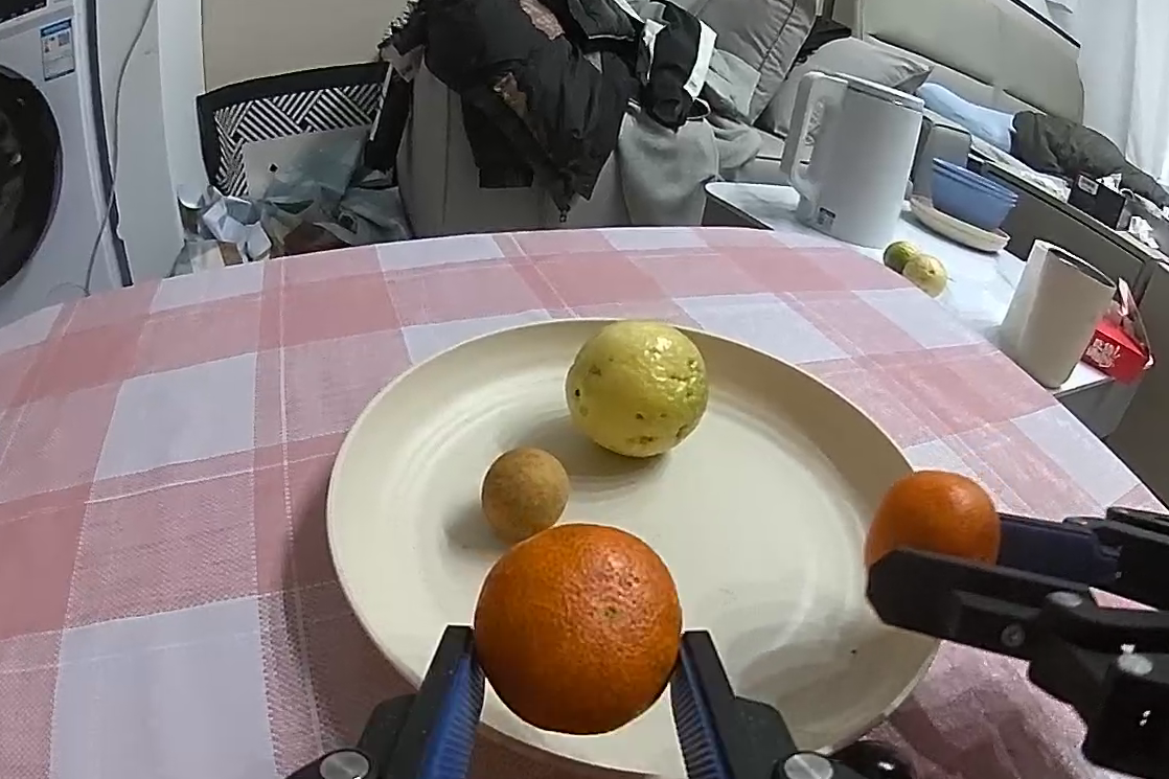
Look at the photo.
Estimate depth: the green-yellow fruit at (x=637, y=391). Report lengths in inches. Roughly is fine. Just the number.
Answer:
8
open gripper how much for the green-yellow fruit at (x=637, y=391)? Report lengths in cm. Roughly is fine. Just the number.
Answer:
5
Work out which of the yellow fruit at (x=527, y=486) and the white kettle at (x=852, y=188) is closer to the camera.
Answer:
yellow fruit
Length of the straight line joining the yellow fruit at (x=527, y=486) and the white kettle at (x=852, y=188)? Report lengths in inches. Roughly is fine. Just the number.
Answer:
33
